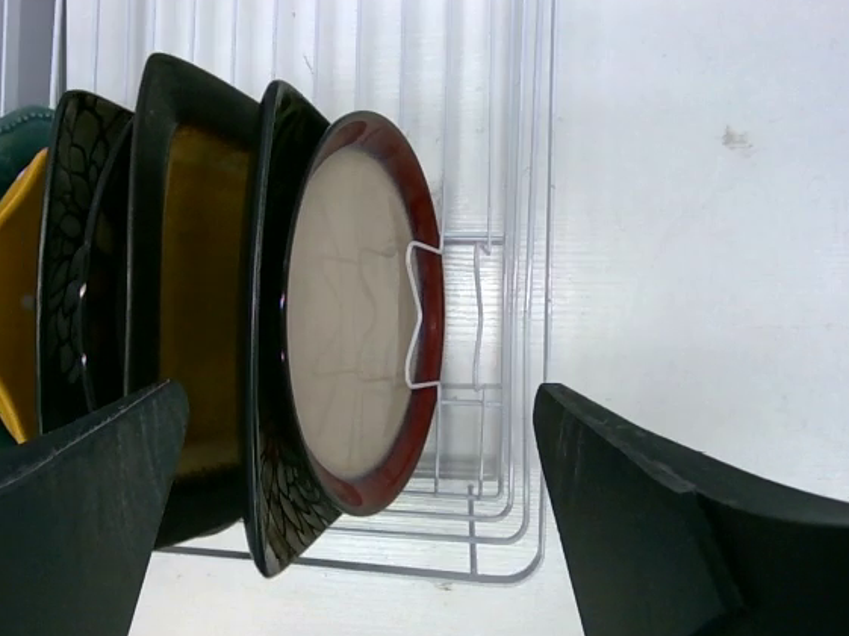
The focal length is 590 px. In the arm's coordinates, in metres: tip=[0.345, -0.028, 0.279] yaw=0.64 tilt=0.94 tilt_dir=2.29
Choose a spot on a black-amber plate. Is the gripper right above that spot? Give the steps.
Black-amber plate: pixel (194, 135)
Spot straight below the gripper: (411, 373)
Gap right in the image ≈ -0.086 m
Gap up in the image ≈ 0.104 m
Image right, in the arm's axes = (cos(yaw), sin(yaw)) = (cos(0.64), sin(0.64)) = (0.802, 0.597)
Image up, in the arm's axes = (-sin(yaw), cos(yaw)) = (-0.597, 0.802)
Move = gap right × image right + gap up × image up = -0.086 × (0.802, 0.597) + 0.104 × (-0.597, 0.802) = (-0.131, 0.032) m
Goal = tip + move = (0.345, -0.028) + (-0.131, 0.032) = (0.214, 0.004) m
Length of the move = √((-0.131)² + 0.032²) = 0.135 m
Lined up (within 0.02 m)? 0.135 ≥ 0.02, so no
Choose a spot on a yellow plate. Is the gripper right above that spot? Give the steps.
Yellow plate: pixel (5, 256)
Spot straight below the gripper: (411, 373)
Gap right in the image ≈ -0.166 m
Gap up in the image ≈ 0.051 m
Image right, in the arm's axes = (cos(yaw), sin(yaw)) = (cos(0.64), sin(0.64)) = (0.802, 0.597)
Image up, in the arm's axes = (-sin(yaw), cos(yaw)) = (-0.597, 0.802)
Move = gap right × image right + gap up × image up = -0.166 × (0.802, 0.597) + 0.051 × (-0.597, 0.802) = (-0.164, -0.058) m
Goal = tip + move = (0.345, -0.028) + (-0.164, -0.058) = (0.181, -0.086) m
Length of the move = √((-0.164)² + (-0.058)²) = 0.174 m
Lined up (within 0.02 m)? 0.174 ≥ 0.02, so no
